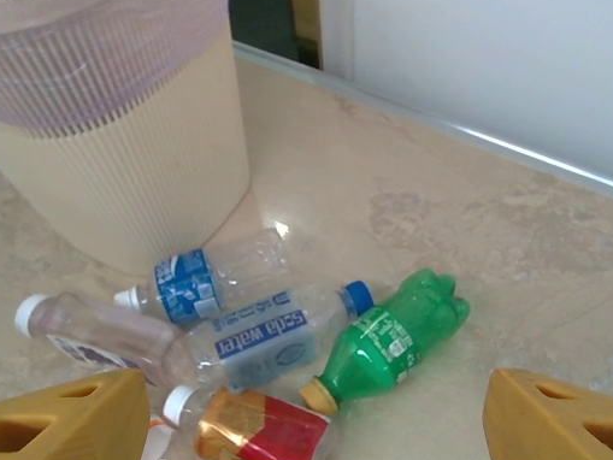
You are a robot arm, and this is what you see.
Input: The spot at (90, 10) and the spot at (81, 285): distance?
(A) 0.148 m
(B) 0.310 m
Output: (B) 0.310 m
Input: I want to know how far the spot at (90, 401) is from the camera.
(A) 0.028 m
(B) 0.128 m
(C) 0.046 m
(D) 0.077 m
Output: (D) 0.077 m
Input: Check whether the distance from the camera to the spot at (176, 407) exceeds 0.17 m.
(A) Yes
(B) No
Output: (A) Yes
